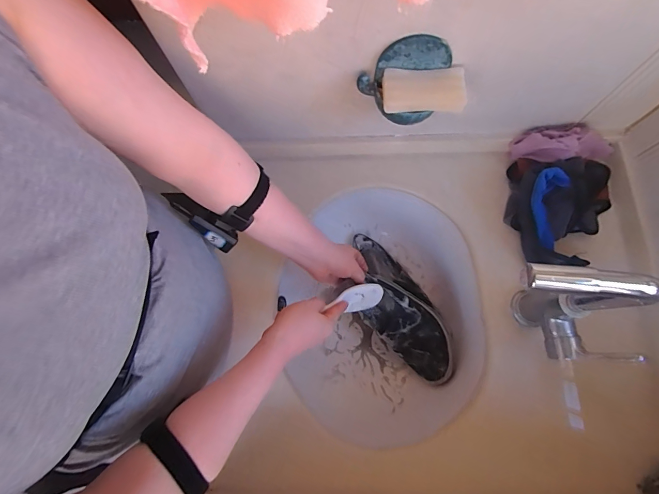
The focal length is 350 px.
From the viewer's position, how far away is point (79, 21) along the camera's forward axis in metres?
0.250

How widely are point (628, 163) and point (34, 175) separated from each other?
0.765m

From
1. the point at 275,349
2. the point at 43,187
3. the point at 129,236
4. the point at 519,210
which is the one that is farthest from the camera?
the point at 519,210

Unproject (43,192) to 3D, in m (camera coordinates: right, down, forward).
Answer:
(-0.178, -0.034, 0.219)

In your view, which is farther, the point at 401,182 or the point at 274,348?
the point at 401,182

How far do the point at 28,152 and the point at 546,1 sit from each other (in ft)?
1.560

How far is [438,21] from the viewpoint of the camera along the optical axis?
384 millimetres

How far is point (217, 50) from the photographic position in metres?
0.416

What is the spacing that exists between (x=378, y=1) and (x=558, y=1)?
0.186 m

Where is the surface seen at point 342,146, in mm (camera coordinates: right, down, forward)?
(24, -178, 625)

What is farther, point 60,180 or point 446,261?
point 446,261

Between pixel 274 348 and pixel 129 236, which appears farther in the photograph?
pixel 274 348

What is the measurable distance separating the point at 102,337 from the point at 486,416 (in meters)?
0.537

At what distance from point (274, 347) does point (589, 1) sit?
0.498 m

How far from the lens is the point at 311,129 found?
58.5 centimetres

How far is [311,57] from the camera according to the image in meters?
0.437

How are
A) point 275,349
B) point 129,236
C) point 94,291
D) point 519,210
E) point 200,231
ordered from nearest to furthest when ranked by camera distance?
point 94,291 < point 129,236 < point 275,349 < point 200,231 < point 519,210

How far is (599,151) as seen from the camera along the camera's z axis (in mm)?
597

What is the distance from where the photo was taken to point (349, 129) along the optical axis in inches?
23.26

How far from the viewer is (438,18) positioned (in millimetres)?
381

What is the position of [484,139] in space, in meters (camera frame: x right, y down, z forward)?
(0.261, -0.181, 0.598)

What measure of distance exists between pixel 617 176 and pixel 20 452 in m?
0.796

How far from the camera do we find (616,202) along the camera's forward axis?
0.589 meters
